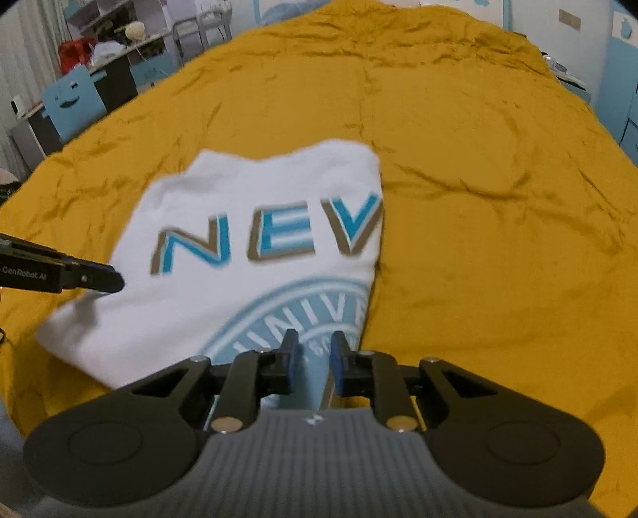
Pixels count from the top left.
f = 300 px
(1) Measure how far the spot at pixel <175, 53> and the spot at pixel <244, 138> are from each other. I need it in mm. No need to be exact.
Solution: 1670 mm
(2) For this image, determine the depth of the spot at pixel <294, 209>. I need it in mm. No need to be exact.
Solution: 216 mm
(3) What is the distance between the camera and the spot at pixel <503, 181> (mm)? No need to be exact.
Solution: 269 mm
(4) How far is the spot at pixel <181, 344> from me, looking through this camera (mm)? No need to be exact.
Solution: 157 mm
